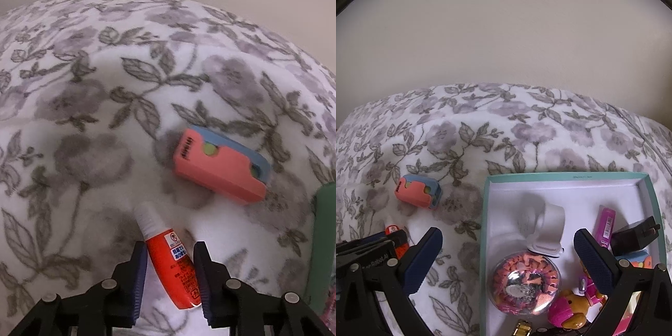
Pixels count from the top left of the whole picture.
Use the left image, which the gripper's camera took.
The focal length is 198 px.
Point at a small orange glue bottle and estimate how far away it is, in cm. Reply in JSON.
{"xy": [174, 265], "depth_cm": 11.3}
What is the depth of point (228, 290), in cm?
7.4
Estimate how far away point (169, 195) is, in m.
0.144
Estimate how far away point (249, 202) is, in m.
0.134
